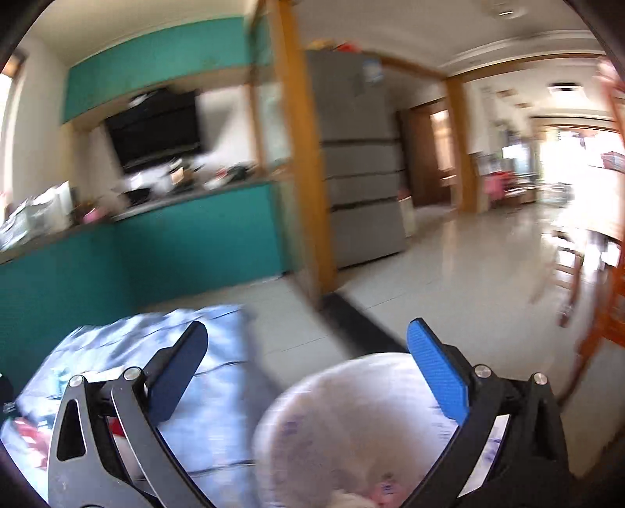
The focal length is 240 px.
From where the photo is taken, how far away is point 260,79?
140.7cm

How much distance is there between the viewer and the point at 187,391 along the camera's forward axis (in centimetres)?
25.0

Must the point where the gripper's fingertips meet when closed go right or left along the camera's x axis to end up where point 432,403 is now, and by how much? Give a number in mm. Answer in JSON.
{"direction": "right", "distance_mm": 174}

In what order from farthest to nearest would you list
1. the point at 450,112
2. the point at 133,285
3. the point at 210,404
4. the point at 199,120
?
the point at 450,112 → the point at 199,120 → the point at 133,285 → the point at 210,404

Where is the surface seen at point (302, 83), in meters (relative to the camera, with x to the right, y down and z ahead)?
(-0.042, -0.966, 1.126)

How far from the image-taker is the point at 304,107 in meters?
1.14

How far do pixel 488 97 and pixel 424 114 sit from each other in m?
1.49

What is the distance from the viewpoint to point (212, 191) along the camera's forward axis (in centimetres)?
155.0

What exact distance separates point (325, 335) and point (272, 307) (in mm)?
458

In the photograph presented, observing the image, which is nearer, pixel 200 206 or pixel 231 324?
pixel 231 324

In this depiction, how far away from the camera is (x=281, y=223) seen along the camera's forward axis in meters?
1.71

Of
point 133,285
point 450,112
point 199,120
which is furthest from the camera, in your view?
point 450,112

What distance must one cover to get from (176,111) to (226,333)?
74.37 inches

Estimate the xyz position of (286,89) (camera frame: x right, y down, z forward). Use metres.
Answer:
(-0.116, -0.841, 1.027)

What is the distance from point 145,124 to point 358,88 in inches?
68.14

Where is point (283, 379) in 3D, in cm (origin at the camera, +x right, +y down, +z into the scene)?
(-10.4, 51.0, 87.6)

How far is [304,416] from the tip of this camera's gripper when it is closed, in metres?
0.20

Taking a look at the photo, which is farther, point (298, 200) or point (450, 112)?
point (450, 112)

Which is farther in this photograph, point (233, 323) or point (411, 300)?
point (411, 300)

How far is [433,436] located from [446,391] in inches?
12.17

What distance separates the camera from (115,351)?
1.036ft

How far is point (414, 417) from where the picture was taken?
0.28 metres

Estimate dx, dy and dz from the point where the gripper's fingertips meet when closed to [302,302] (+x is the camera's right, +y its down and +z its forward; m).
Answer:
(-0.047, 0.264, 1.333)

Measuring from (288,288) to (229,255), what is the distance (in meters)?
0.49

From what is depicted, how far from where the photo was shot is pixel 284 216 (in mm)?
1580

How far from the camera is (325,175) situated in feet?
5.34

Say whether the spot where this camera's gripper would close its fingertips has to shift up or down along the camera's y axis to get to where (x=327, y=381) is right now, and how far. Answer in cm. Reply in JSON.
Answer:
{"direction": "down", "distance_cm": 12.7}
